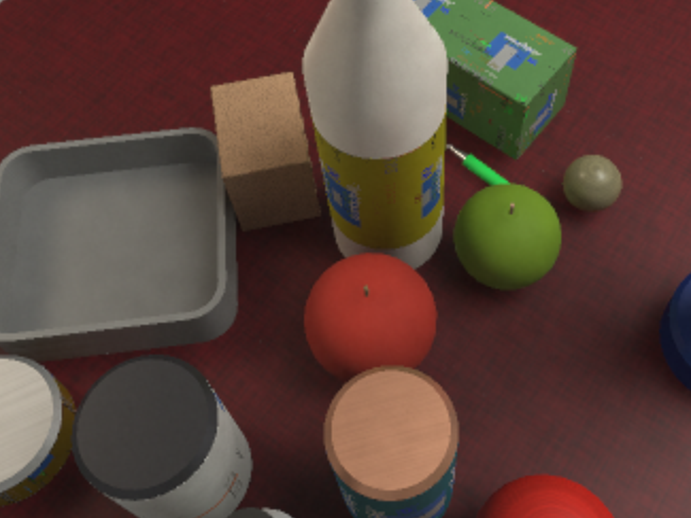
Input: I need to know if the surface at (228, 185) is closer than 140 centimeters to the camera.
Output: yes
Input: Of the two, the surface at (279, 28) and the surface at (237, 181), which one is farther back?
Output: the surface at (279, 28)
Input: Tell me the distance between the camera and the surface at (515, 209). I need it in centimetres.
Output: 55.3 centimeters
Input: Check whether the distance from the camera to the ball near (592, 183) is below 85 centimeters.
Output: yes
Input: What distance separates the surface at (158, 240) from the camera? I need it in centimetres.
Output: 63.4 centimeters
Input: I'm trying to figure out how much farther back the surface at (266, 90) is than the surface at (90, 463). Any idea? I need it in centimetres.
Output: 13.6 centimeters
